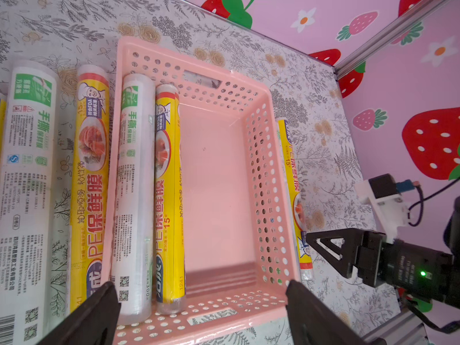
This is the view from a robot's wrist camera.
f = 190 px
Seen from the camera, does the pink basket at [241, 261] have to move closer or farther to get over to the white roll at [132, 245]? Closer
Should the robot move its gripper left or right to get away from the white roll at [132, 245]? Right
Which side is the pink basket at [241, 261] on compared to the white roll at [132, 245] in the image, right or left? Right
